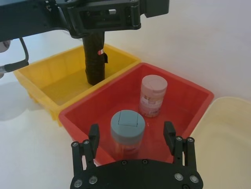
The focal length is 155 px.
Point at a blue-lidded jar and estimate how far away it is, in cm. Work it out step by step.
Location: (127, 127)
Opposite edges: (125, 110), (132, 156)
Span in pixels = √((132 - 125)² + (156 - 110)²) = 47 px
Actual span ≈ 7.1 cm
Depth = focal length · actual span / span in pixels = 155 · 7.1 / 47 = 23.4 cm
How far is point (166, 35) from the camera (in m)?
0.383
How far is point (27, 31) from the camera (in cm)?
12.6
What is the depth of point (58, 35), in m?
0.589
